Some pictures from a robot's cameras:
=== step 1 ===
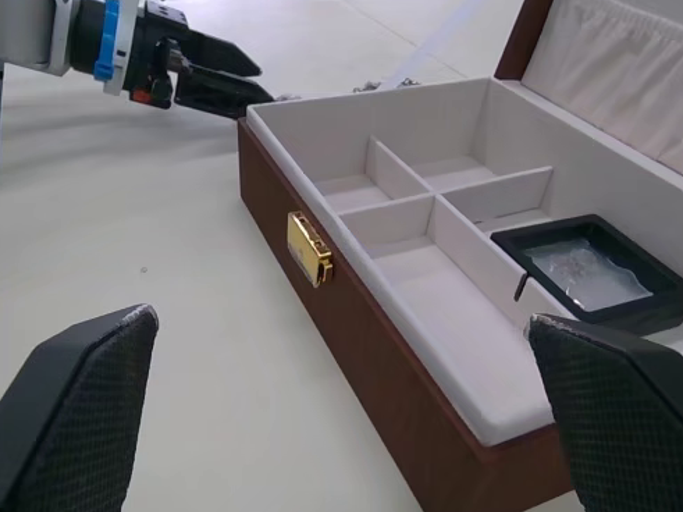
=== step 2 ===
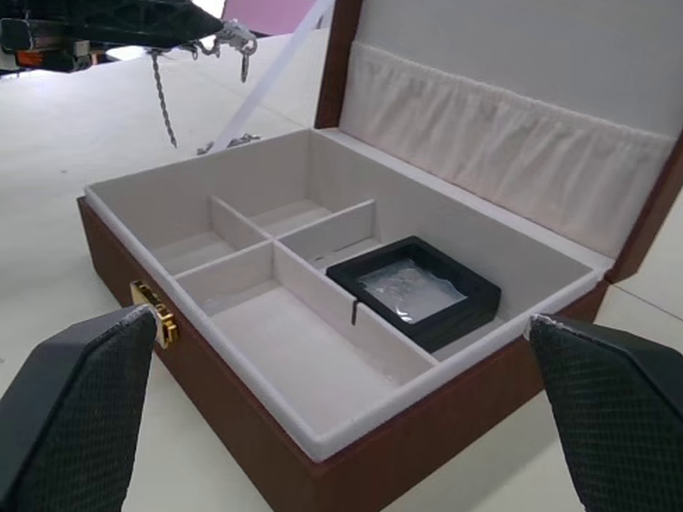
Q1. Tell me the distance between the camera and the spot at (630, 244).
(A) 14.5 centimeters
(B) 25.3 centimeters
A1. B

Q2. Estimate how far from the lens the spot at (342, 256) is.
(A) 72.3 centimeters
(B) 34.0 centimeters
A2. B

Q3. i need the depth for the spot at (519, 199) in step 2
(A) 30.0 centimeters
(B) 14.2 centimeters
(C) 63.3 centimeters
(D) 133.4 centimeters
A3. A

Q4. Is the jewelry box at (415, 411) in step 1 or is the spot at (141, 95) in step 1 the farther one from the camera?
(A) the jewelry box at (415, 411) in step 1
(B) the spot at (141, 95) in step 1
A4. B

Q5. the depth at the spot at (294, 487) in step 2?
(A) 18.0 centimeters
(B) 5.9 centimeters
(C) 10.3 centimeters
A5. A

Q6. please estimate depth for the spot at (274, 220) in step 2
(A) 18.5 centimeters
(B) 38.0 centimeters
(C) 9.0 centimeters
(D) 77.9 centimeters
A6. B

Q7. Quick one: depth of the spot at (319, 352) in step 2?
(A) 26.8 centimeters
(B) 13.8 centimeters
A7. A

